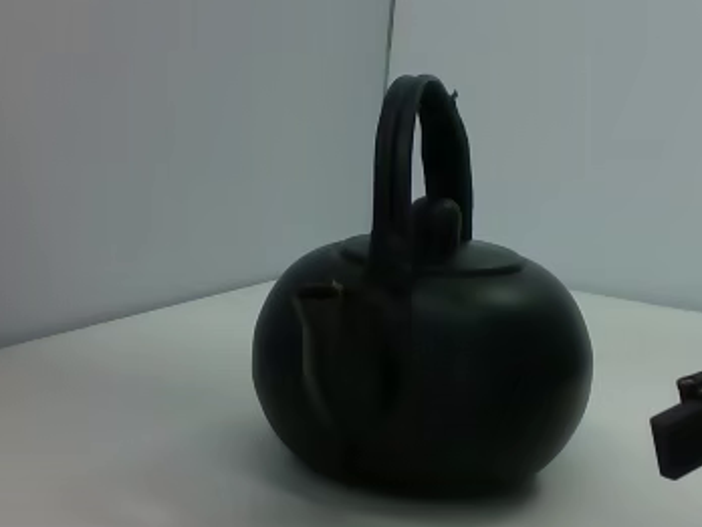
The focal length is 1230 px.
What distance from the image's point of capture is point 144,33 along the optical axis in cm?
66.8

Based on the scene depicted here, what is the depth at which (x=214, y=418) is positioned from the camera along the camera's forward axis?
534 millimetres

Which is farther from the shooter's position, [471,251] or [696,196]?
[696,196]

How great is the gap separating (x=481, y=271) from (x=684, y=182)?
41.6cm

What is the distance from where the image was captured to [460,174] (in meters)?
0.490

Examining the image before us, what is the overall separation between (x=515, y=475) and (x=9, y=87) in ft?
1.020

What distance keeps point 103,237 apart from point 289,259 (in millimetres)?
193

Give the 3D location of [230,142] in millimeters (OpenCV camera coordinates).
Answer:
(-74, -74, 753)

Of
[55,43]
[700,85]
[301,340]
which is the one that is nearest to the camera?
[301,340]

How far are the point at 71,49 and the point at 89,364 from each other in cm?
16.0

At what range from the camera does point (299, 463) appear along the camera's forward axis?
0.488 metres

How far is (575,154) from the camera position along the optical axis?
0.859 m

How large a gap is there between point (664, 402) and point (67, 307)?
0.313m

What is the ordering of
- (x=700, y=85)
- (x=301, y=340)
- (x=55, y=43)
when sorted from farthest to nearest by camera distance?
(x=700, y=85) > (x=55, y=43) > (x=301, y=340)

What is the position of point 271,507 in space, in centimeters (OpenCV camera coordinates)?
(-2.9, 8.8, 44.1)

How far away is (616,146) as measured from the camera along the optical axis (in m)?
0.843

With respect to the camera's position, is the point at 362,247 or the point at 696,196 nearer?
the point at 362,247

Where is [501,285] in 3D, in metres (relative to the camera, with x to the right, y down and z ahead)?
(0.055, 0.008, 0.450)

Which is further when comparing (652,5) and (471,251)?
(652,5)

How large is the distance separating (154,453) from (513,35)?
489 mm

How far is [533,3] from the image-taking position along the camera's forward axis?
0.863 m

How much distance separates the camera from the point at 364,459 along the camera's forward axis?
0.446 m

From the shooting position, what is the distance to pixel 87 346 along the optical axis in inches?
25.06
